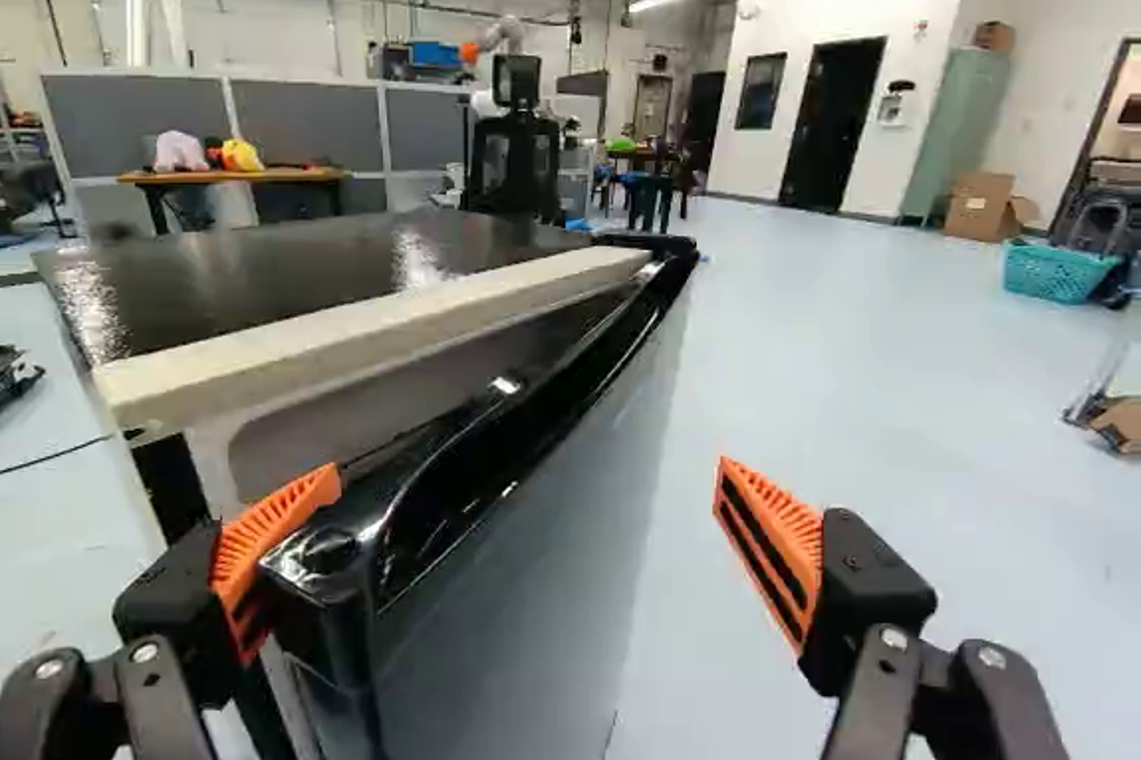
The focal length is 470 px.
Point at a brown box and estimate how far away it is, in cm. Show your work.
Location: (985, 211)
Edge pixels: (950, 199), (1036, 215)
Size in the image = √((1036 − 950)² + (215 − 199)²) = 87 px
Real size ≈ 87.3 cm
Depth = focal length × real size ÷ size in the image = 470 × 87.3 ÷ 87 = 471.6 cm
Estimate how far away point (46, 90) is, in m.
2.03
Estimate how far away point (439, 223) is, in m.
0.56
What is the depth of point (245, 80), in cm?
235.7
